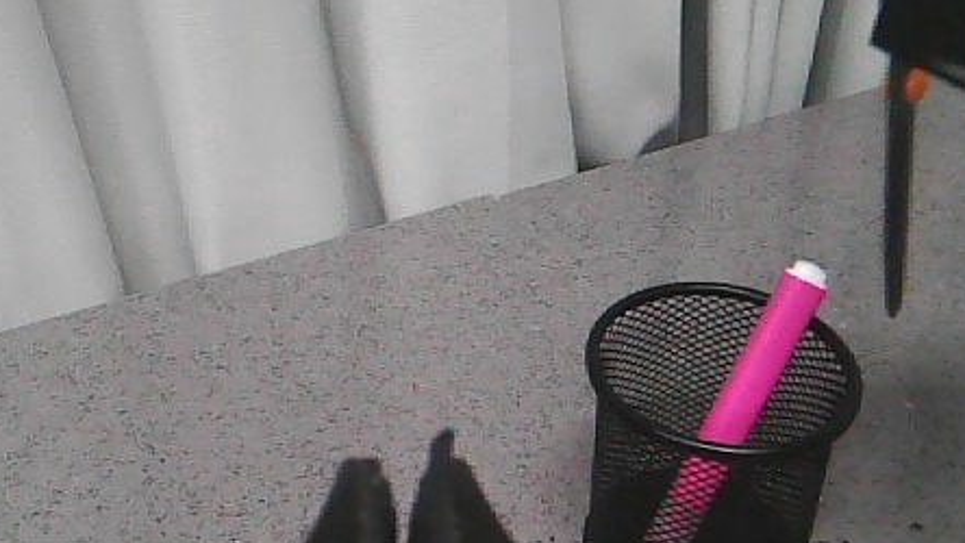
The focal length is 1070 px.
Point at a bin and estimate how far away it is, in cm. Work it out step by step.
Pixel: (661, 500)
Endpoints: (595, 460), (827, 463)
Size in pixels = sqrt((827 - 595)**2 + (463 - 460)**2) = 232 px
Actual size ~ 7.7 cm
Distance = focal length * actual size / size in pixels = 1070 * 7.7 / 232 = 35.5 cm
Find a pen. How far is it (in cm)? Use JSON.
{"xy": [750, 372], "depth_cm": 36.6}
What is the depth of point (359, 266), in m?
0.589
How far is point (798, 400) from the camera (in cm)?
38.8
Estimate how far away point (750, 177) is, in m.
0.650
